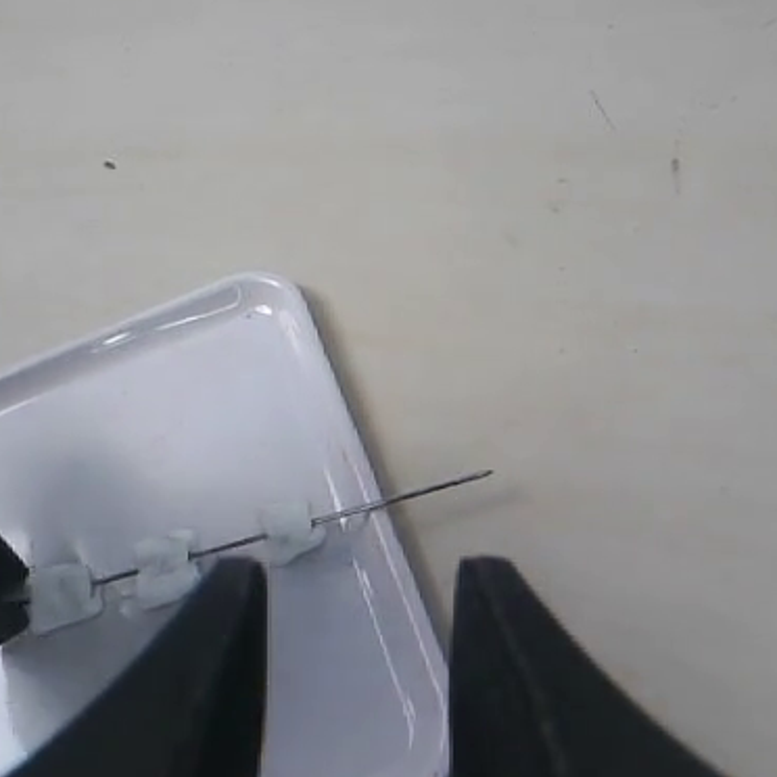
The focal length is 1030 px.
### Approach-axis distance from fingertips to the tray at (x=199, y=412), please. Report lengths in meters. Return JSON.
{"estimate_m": 0.331}

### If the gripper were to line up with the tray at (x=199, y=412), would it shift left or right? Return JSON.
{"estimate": "left"}

